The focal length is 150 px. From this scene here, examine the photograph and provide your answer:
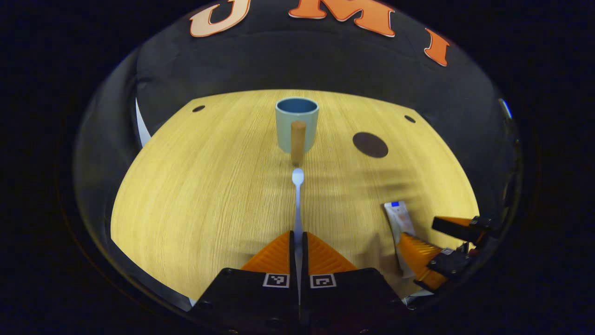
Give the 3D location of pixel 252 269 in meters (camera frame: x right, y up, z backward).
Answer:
(-0.030, -0.076, -0.077)

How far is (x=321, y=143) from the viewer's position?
0.32m

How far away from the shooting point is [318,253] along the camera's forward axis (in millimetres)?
102

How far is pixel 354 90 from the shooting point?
0.49m

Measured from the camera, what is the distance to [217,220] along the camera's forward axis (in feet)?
0.67

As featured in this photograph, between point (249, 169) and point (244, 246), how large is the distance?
15.8 centimetres

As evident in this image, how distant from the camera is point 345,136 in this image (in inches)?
13.44

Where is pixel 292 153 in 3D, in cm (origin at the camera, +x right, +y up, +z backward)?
(-0.8, 3.3, -25.5)

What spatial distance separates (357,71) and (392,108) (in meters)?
0.23

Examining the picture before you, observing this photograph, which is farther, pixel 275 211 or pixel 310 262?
pixel 275 211

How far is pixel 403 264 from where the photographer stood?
135 mm

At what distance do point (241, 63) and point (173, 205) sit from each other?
55.7 cm

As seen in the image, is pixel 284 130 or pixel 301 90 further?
pixel 301 90

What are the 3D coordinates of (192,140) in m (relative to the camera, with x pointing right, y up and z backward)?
(-0.285, 0.094, -0.324)

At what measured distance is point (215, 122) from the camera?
14.74 inches

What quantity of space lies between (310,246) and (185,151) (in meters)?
0.37

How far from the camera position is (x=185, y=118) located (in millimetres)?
400

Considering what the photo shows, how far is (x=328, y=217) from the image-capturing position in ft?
0.71

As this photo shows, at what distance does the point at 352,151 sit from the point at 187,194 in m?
0.36

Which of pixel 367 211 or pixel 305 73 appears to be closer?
pixel 367 211

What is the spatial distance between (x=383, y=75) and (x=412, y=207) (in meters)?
0.55

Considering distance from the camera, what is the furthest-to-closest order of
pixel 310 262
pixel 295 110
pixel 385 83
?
1. pixel 385 83
2. pixel 295 110
3. pixel 310 262

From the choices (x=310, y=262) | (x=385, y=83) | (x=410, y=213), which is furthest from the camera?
(x=385, y=83)
